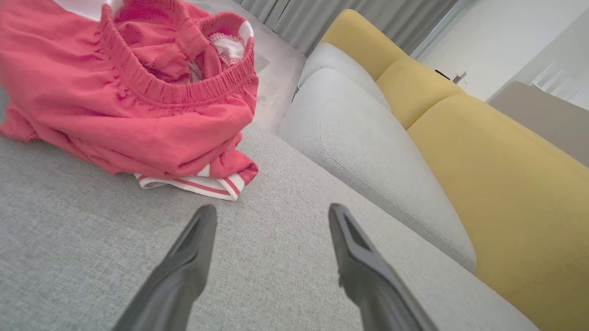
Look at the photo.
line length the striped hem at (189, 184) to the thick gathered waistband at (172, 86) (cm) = 7.3
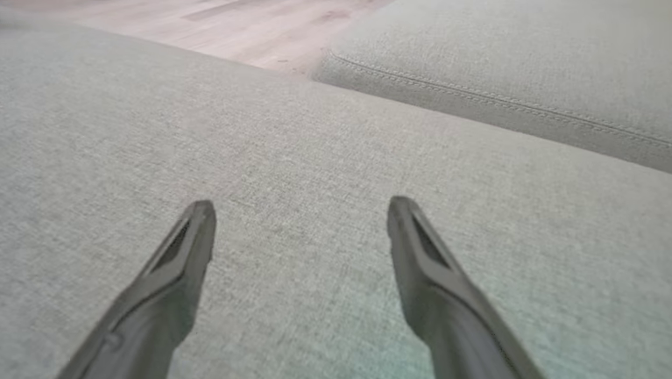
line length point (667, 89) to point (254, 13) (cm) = 166.1
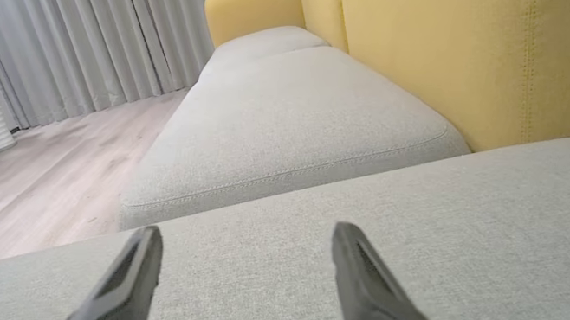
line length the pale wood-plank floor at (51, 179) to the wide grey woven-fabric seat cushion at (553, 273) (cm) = 223.6
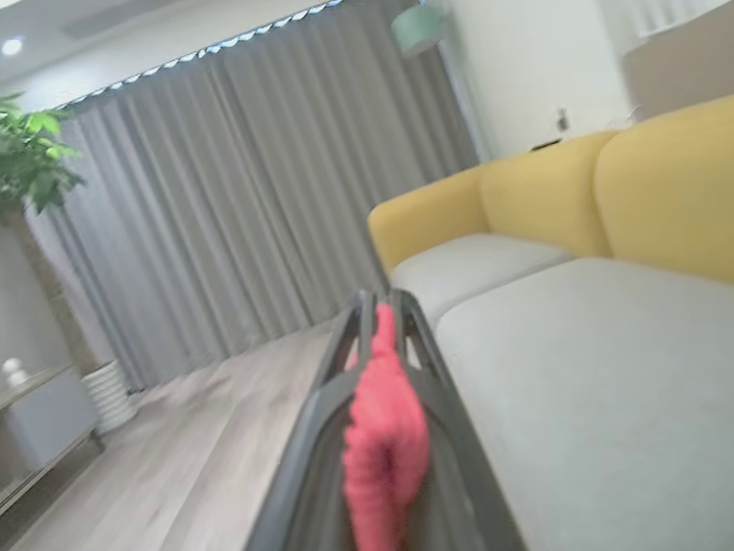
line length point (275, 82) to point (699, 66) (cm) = 275.6
